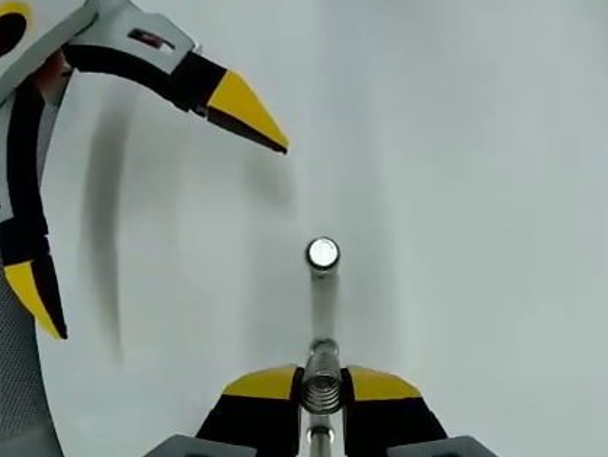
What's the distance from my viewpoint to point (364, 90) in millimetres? Maybe 207 millimetres.
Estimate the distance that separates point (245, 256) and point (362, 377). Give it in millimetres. Straight line: 112 millimetres.
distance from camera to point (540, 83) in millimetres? Maybe 206 millimetres.
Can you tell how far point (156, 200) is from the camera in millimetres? Point (156, 200) sits about 197 millimetres away.
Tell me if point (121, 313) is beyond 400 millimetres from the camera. No.
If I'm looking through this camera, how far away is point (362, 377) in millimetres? Roughly 96 millimetres.
